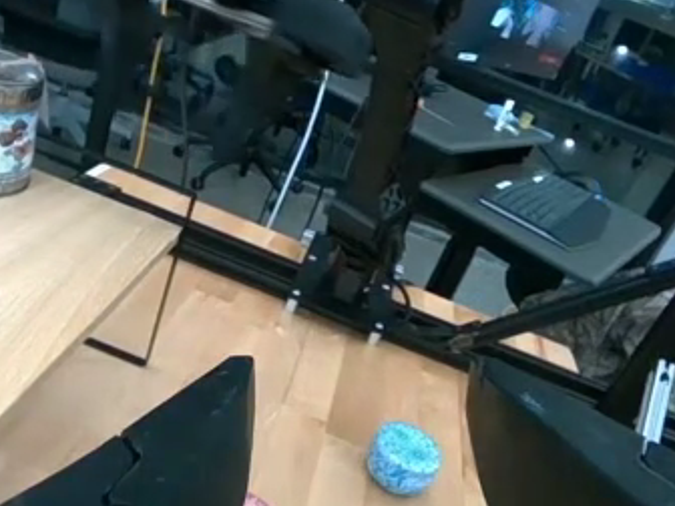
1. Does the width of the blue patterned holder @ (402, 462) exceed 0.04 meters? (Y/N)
Y.
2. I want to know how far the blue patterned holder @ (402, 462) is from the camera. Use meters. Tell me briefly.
In this image, the depth of the blue patterned holder @ (402, 462) is roughly 0.56 meters.
